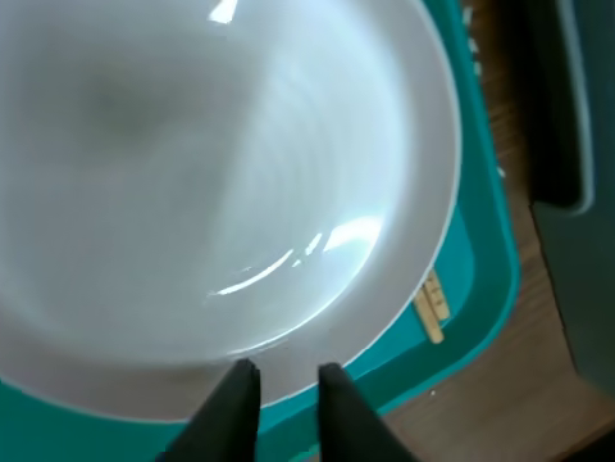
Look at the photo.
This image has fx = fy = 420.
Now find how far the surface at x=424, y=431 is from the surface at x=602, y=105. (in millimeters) Estimated: 197 millimeters.
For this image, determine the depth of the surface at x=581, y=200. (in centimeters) Somewhere near 17.7 centimeters.
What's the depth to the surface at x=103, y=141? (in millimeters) It's 134 millimeters away.
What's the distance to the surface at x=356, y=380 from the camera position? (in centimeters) Roughly 21.6 centimeters.
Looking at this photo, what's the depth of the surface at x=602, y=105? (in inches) Approximately 5.6 inches.
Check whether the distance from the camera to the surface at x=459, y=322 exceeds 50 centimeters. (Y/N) N
